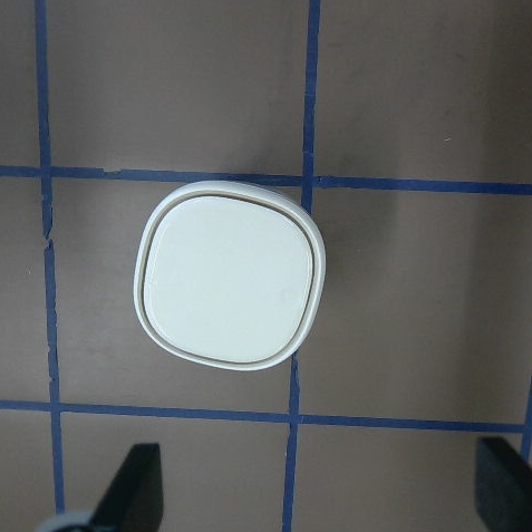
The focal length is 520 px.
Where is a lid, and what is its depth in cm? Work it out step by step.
Position in the image: (228, 283)
Edge pixels: (138, 254), (319, 295)
Span in pixels = sqrt((319 - 138)^2 + (295 - 254)^2) = 186 px
True span: about 12.9 cm
Depth = focal length * true span / span in pixels = 520 * 12.9 / 186 = 36.1 cm
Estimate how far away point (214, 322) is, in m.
0.364
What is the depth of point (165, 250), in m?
0.353
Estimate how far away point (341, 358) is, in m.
0.515
